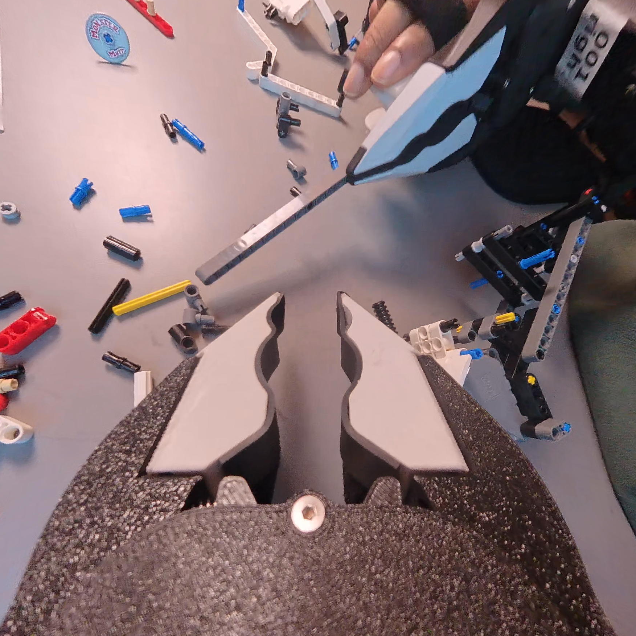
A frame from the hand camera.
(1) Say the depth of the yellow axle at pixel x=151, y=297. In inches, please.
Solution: 6.0 in.
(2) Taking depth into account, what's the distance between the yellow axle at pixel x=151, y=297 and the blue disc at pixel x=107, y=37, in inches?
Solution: 7.4 in.
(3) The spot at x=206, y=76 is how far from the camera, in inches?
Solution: 9.1 in.
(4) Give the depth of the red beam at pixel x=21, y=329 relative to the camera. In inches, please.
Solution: 5.1 in.
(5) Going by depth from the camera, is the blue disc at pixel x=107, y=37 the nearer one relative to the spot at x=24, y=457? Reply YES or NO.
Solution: NO.
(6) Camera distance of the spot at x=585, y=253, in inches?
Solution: 11.5 in.
